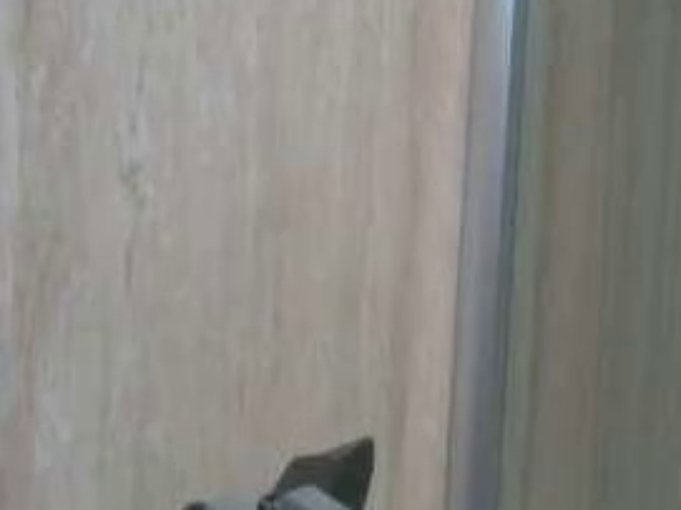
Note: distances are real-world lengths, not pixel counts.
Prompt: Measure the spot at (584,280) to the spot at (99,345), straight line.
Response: Around 16.1 inches

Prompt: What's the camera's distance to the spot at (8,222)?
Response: Around 17.8 inches

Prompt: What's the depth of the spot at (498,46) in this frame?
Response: Around 29.4 inches

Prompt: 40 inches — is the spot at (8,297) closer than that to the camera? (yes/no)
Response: Yes

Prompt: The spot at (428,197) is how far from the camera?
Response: Around 28.6 inches

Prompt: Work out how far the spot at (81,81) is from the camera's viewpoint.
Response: Around 18.6 inches

